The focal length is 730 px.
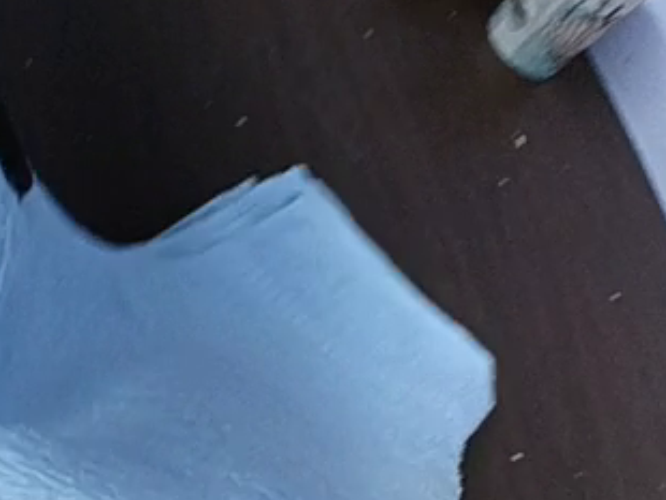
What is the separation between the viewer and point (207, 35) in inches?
17.23

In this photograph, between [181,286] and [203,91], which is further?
[203,91]

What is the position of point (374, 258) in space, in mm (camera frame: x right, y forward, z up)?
(23, 397, -5)

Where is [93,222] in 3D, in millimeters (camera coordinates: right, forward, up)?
(-115, 339, 14)

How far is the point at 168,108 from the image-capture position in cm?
39.5

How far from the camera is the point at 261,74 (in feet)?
1.454

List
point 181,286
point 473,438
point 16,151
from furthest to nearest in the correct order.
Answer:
point 473,438 > point 181,286 > point 16,151

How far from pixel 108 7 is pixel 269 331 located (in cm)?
22.4

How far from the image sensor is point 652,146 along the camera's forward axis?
0.639 metres

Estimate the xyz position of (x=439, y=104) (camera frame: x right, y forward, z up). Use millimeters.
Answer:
(77, 516, 105)

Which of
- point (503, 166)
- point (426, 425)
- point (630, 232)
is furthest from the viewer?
point (630, 232)

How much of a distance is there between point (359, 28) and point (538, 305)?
9.16 inches

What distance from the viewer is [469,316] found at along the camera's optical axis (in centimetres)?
43.2

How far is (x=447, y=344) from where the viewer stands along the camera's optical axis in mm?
383

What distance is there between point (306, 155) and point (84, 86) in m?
0.134

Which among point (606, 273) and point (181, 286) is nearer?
point (181, 286)

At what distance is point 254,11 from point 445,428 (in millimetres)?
293

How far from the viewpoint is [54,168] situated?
34.2cm

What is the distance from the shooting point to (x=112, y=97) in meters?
0.380

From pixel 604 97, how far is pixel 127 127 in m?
0.473

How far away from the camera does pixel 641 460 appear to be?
0.454m

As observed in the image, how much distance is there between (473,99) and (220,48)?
0.674 ft

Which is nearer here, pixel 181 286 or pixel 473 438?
pixel 181 286
